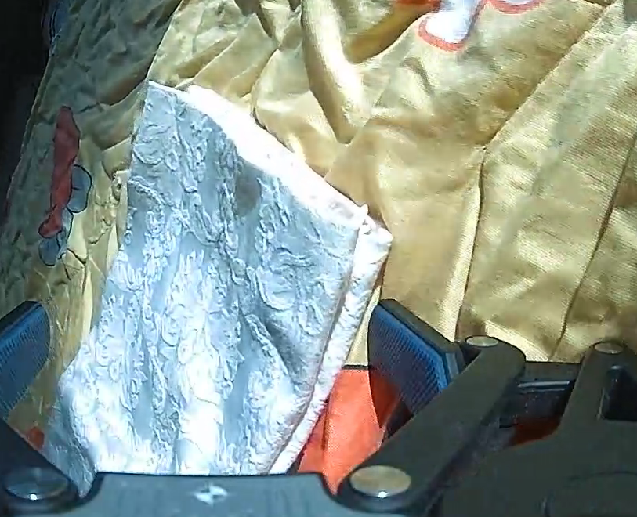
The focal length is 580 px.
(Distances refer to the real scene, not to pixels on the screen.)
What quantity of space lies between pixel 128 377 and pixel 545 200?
209mm

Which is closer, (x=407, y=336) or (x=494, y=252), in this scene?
(x=407, y=336)

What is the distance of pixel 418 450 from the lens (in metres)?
0.070

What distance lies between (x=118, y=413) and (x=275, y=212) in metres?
0.146

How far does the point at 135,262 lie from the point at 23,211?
0.429 metres

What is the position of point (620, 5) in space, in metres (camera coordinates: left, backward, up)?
(-0.075, -0.117, 0.055)

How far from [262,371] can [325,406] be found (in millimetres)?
28

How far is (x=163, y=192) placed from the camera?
0.854 feet

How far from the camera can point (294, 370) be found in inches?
6.82

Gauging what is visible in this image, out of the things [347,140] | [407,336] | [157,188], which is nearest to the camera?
[407,336]

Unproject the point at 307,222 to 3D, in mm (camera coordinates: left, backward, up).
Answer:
(3, -174, 11)

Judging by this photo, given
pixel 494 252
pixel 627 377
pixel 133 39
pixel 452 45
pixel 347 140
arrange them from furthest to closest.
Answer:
pixel 133 39 → pixel 347 140 → pixel 452 45 → pixel 494 252 → pixel 627 377

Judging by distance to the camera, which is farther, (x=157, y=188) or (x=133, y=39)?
(x=133, y=39)

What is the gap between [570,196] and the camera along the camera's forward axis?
0.401 feet

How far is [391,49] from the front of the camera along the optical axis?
18.3cm

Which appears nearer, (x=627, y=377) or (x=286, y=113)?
(x=627, y=377)

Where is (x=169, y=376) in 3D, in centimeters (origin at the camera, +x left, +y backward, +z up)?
(6.0, -23.5, -5.0)

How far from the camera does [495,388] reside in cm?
8.5

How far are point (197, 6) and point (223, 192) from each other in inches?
6.36

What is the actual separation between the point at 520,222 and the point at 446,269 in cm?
2.6

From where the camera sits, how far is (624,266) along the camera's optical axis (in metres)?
0.108

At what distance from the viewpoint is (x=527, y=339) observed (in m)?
0.128

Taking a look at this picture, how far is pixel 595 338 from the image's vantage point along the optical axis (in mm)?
112
